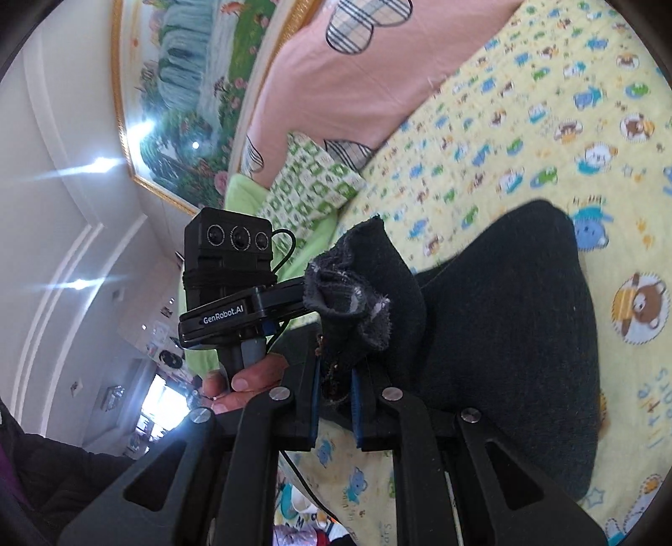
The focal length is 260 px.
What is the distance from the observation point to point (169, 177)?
1323 millimetres

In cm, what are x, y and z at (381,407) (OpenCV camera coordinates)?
(1.5, 4.1, 7.4)

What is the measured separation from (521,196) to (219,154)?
1.273 m

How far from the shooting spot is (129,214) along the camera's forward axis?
5.600 feet

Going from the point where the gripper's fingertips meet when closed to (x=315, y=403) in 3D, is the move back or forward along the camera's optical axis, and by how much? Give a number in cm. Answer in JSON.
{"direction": "back", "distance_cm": 5.2}

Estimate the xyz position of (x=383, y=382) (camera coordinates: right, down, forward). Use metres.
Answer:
(0.017, 0.037, 0.085)

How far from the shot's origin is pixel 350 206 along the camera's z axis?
2.091 feet

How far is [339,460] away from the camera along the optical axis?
21.2cm

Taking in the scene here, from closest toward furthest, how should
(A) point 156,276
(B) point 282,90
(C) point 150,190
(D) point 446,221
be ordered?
(D) point 446,221 → (B) point 282,90 → (C) point 150,190 → (A) point 156,276

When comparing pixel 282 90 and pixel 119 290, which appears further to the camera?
pixel 119 290

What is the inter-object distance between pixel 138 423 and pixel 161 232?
3.808 metres

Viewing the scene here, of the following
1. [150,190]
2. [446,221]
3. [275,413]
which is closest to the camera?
[275,413]

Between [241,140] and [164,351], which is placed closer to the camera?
[241,140]

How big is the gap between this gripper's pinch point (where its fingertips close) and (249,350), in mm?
58

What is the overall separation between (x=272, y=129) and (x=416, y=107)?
39.1cm

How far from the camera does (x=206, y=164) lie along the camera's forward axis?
3.767ft

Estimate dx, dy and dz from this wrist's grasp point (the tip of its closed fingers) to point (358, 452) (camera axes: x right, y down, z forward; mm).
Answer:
(20, 122, 68)

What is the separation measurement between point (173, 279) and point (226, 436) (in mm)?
3285

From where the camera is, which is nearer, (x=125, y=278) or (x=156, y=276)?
(x=125, y=278)

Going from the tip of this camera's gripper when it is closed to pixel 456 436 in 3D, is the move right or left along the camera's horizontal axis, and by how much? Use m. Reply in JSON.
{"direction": "right", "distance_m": 0.035}

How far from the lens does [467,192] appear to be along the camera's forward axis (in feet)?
0.800

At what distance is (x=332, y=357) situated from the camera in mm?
97

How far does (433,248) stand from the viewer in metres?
0.271

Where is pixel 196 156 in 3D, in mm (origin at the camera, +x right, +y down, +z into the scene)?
(-725, -638, 1114)

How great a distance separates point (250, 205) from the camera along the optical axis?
0.824 meters

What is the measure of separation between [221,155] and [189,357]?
36.25 inches

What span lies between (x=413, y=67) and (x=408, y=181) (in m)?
0.254
